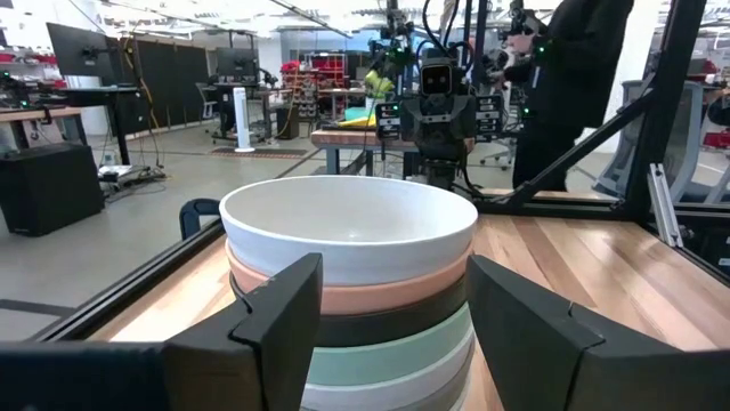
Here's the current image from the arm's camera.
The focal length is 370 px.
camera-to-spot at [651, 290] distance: 1.5 feet
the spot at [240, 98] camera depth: 17.2 feet
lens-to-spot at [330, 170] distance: 6.5 feet
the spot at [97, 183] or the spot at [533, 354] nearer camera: the spot at [533, 354]
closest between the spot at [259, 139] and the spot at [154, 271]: the spot at [154, 271]
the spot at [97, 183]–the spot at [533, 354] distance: 12.5 feet
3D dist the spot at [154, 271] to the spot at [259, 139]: 18.7 feet
